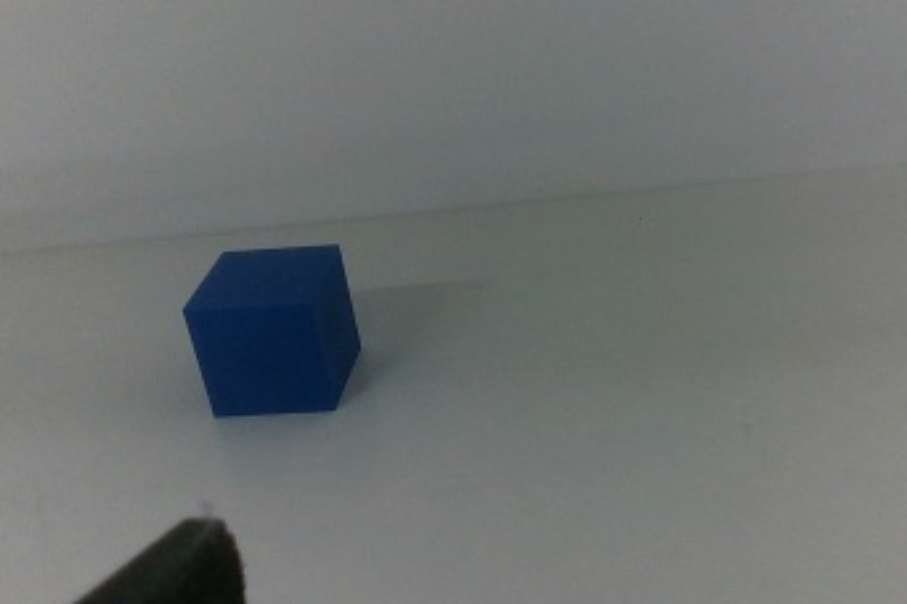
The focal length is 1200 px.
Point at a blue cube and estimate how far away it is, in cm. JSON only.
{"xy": [271, 332], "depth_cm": 46.7}
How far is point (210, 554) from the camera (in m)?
0.11
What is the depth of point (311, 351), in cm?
47.2
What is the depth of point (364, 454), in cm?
45.9
